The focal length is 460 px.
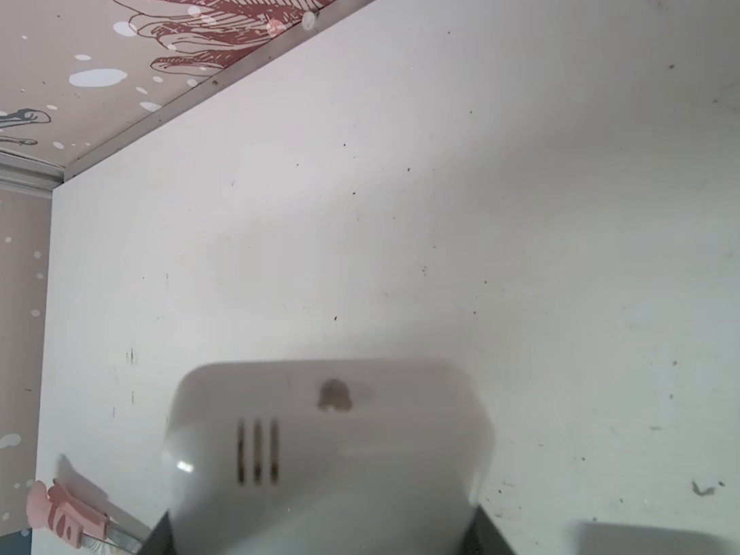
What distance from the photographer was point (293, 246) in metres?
0.322

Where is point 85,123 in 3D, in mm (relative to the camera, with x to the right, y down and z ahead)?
(-341, -173, 510)

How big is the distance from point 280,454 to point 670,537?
19.5cm

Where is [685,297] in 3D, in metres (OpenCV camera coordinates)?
(0.124, 0.007, 0.197)

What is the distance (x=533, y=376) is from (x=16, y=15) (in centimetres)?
46.0

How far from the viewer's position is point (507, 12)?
24.6 cm

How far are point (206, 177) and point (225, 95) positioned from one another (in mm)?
68

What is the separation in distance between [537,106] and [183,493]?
0.228 metres

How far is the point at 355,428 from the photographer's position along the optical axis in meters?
0.072

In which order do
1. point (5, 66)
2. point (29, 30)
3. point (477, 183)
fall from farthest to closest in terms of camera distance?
1. point (5, 66)
2. point (29, 30)
3. point (477, 183)

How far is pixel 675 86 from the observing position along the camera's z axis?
0.204m

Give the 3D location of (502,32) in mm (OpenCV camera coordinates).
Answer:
(68, -122, 248)

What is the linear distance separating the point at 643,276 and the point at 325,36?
0.245 metres

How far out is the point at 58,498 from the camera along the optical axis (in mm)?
468

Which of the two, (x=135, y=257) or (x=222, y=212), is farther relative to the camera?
(x=135, y=257)

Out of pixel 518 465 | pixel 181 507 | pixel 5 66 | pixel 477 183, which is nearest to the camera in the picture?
pixel 181 507

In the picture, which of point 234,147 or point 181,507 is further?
point 234,147

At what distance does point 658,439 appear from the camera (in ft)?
0.654

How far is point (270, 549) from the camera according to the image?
7.2 cm

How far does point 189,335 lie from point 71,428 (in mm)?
249

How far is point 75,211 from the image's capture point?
542 mm

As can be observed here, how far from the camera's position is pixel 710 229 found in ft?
0.638

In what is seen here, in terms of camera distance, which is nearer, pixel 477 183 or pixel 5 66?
pixel 477 183
